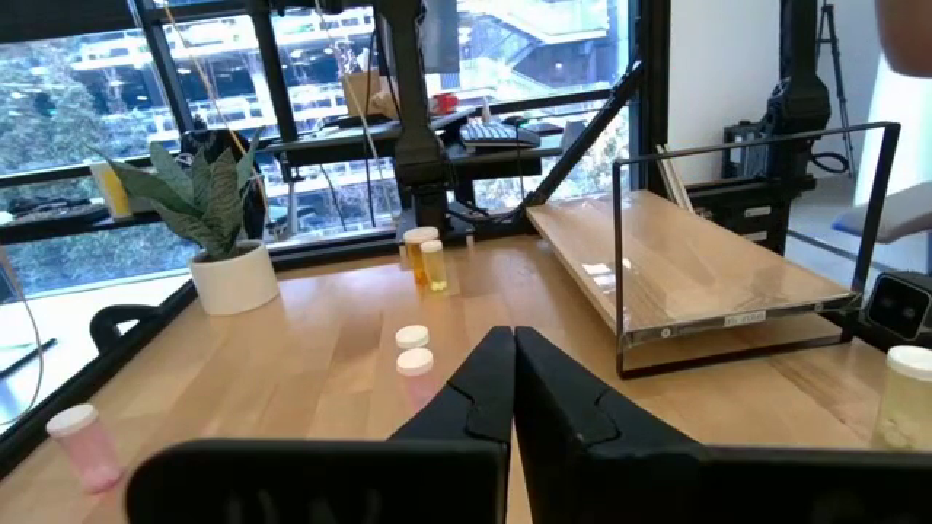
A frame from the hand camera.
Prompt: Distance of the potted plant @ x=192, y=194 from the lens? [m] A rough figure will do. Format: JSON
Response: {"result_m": 0.57}

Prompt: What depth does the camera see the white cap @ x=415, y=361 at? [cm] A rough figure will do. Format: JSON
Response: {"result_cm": 34}

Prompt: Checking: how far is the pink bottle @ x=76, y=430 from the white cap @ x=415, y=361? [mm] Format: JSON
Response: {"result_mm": 238}

